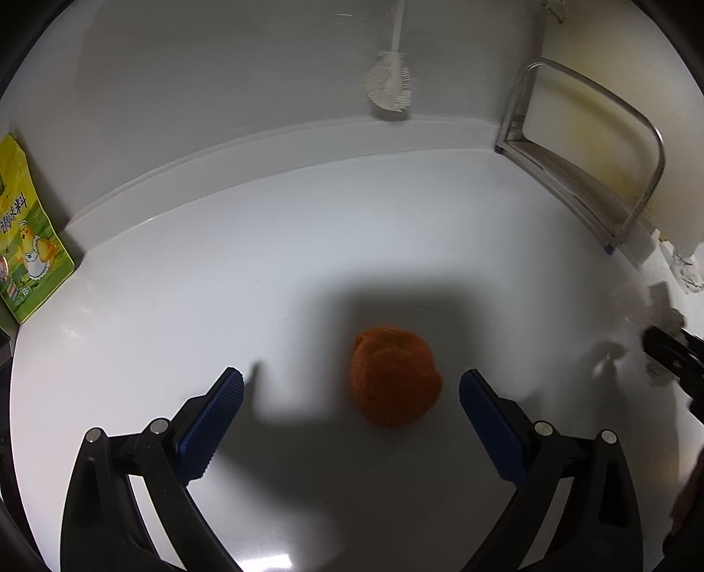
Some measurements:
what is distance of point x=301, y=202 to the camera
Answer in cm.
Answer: 20
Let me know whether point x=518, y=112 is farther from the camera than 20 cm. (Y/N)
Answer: Y
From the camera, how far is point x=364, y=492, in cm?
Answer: 10
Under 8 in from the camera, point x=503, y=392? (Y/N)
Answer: Y
